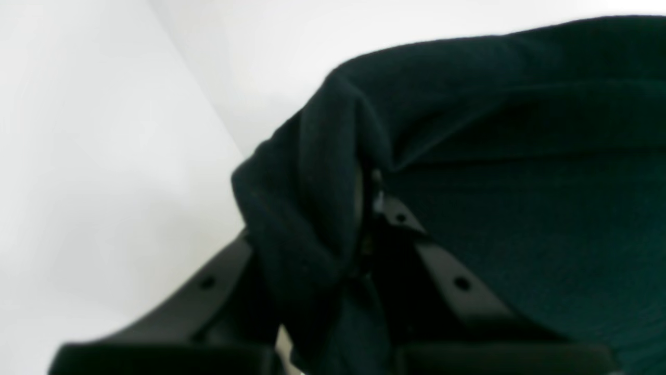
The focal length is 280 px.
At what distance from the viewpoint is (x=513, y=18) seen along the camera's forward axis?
0.484 metres

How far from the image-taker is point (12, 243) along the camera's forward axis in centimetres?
31.5

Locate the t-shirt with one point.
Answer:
(521, 172)
